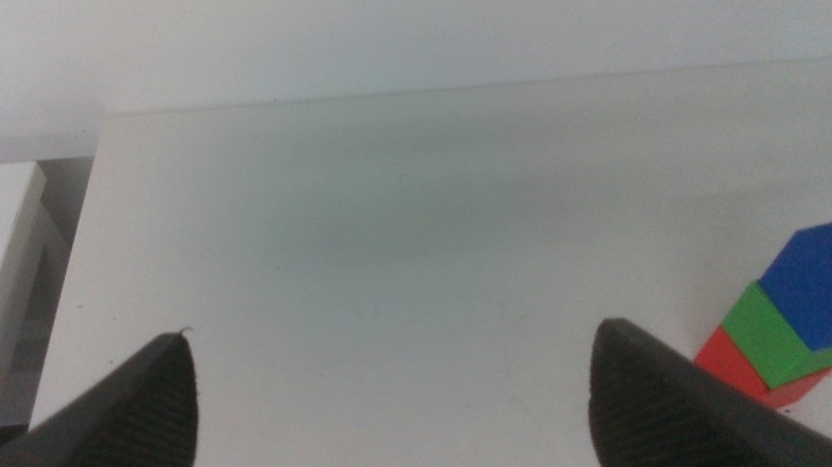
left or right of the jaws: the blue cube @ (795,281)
right

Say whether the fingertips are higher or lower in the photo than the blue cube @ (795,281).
lower

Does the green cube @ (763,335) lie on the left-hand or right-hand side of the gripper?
right

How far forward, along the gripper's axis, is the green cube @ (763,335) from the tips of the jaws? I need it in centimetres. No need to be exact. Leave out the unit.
23

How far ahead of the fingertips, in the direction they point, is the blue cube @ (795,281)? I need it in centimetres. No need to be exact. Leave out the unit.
22

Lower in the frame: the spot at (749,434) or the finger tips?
the spot at (749,434)

